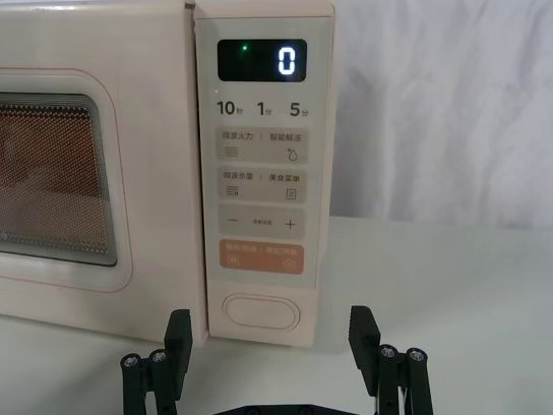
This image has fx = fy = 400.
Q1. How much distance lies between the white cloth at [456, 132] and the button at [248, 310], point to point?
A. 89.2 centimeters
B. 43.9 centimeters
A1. B

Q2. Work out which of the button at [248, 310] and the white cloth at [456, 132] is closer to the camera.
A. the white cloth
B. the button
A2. B

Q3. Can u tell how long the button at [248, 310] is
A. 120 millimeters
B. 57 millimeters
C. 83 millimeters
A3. B

